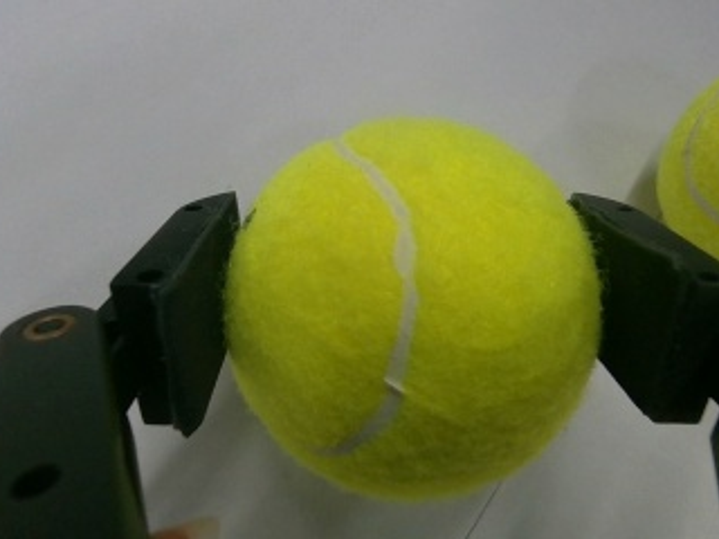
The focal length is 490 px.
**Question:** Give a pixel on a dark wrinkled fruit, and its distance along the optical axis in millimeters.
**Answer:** Not visible.

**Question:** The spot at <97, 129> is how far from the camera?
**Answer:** 129mm.

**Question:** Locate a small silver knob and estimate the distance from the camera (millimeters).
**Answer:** Not in view.

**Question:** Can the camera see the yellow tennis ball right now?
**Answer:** Yes.

